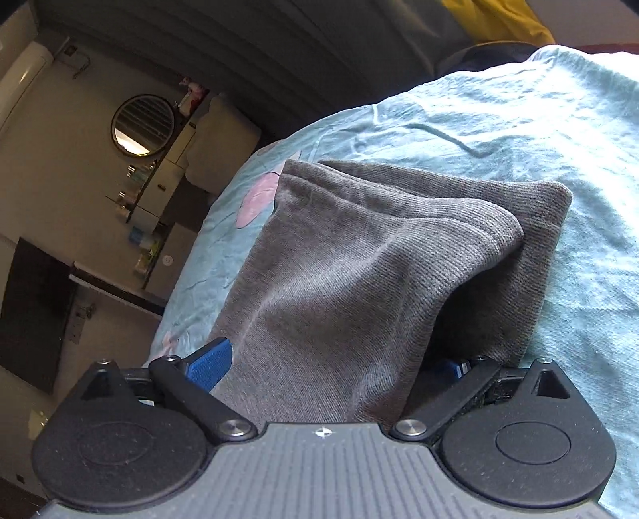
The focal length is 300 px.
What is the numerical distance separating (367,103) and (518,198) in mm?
1076

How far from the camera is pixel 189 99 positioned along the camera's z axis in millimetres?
1436

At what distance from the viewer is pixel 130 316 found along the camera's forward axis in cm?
163.3

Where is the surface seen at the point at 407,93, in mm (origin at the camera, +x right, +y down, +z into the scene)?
(84, -181, 257)

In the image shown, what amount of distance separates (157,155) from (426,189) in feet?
6.051

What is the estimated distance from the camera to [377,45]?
68.7 centimetres

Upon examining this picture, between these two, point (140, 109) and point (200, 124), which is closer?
point (200, 124)

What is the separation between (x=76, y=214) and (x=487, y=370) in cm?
202.0

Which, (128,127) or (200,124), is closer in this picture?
(200,124)

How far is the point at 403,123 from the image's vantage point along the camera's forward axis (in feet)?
0.739

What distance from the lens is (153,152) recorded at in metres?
1.490

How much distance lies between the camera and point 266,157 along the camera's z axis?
0.493m

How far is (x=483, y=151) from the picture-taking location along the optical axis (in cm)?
15.0

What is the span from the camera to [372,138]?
255mm

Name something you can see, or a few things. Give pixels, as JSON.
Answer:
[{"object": "yellow cloth", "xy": [507, 19]}, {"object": "pants", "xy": [358, 271]}]

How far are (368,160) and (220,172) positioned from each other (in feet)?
3.961

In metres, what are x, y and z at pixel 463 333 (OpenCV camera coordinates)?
(0.056, 0.025, 0.108)

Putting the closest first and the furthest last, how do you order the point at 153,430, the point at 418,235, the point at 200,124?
the point at 153,430
the point at 418,235
the point at 200,124
